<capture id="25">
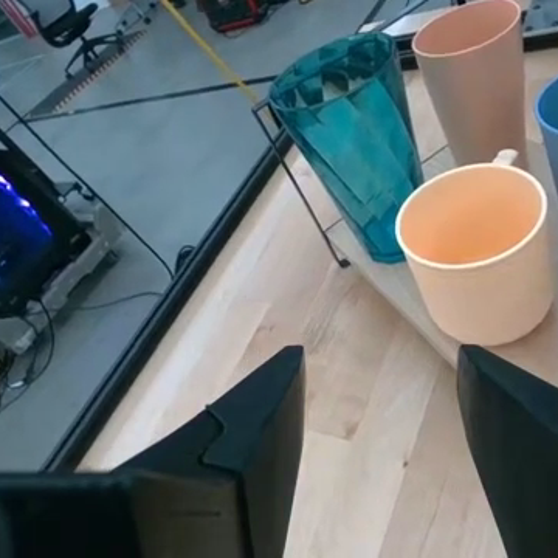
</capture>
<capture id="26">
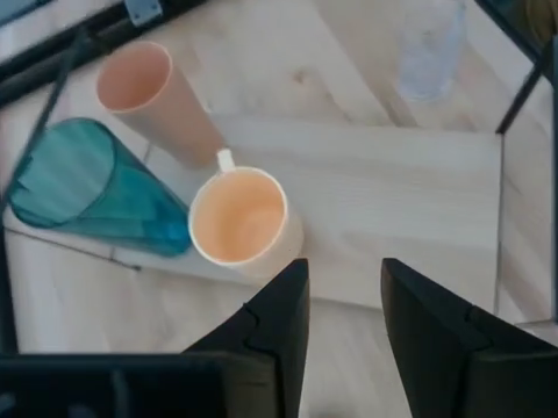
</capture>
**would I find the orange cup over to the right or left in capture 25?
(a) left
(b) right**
b

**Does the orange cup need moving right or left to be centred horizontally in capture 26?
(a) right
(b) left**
a

